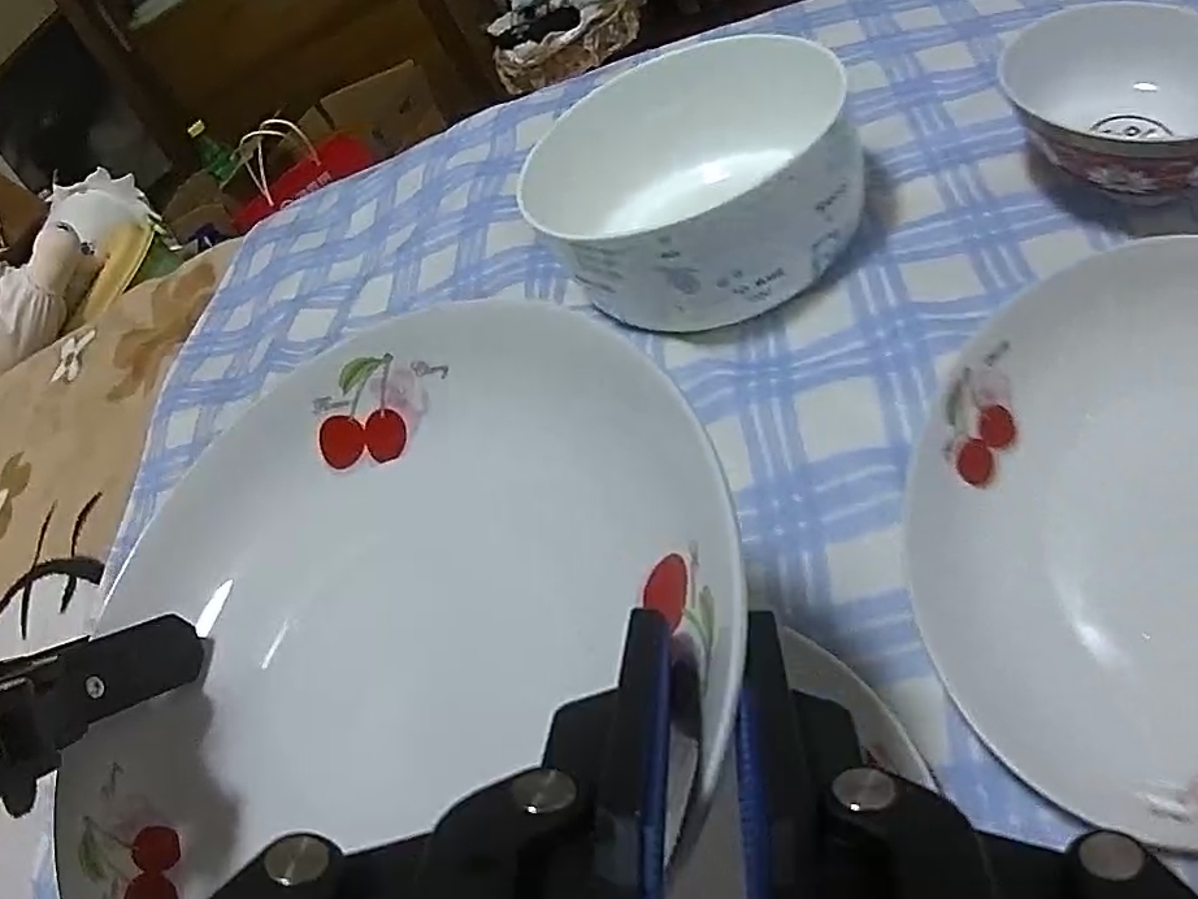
Can you tell me if the smaller bowl at pixel 1137,96 is right or left of the large white bowl at pixel 754,185 in this shot? -> right
Robot gripper fingers open to 0.051 m: is the large white bowl at pixel 754,185 narrow enough to fit between them? -> no
